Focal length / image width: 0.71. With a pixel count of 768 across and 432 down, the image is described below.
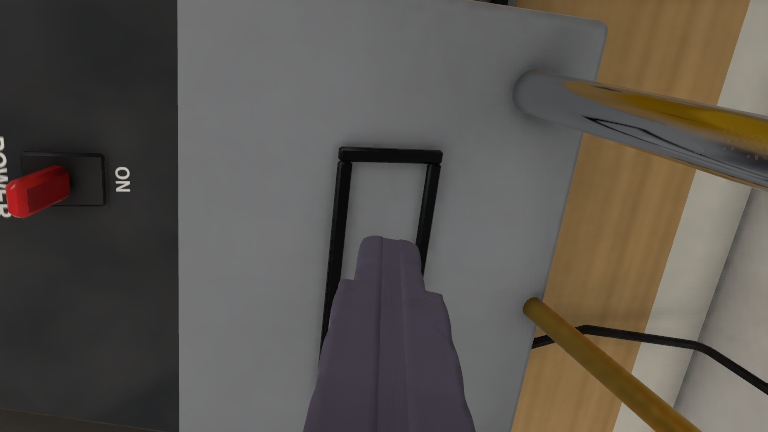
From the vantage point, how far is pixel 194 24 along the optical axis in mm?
195

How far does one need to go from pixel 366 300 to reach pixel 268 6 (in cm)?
12.0

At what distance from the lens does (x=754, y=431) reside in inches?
17.38

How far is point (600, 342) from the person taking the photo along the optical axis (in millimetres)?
439

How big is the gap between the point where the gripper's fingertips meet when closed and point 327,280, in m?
0.049

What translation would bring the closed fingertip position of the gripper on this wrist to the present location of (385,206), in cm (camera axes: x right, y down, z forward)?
(0.0, -2.4, 4.0)

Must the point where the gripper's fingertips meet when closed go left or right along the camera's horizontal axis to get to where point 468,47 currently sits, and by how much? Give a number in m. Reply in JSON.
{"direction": "right", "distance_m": 0.035}

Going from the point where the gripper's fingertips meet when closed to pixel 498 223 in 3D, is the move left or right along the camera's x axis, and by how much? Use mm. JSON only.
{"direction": "right", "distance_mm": 56}

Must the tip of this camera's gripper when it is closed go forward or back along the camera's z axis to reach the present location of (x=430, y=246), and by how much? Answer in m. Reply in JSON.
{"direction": "forward", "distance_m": 0.057}

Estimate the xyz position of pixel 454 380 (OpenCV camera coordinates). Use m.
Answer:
(0.015, 0.035, 0.117)

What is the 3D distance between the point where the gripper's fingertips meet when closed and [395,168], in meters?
0.054

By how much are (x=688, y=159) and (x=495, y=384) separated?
0.187m

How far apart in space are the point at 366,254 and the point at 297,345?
0.095 m

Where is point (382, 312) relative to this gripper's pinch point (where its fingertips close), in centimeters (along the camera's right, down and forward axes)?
(-0.1, 0.6, -6.4)

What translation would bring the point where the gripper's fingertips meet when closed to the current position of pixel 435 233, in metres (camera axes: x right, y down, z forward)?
(0.024, -0.011, 0.055)

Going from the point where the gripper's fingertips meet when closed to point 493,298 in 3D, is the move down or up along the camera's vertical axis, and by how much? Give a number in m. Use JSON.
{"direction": "down", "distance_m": 0.024}

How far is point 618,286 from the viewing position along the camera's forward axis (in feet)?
1.388

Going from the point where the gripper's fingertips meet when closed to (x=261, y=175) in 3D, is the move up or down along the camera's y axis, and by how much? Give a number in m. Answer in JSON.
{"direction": "up", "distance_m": 0.036}

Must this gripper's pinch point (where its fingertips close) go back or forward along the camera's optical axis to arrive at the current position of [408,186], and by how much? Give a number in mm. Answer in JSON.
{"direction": "forward", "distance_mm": 41}

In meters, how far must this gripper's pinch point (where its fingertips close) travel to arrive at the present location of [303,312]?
0.064
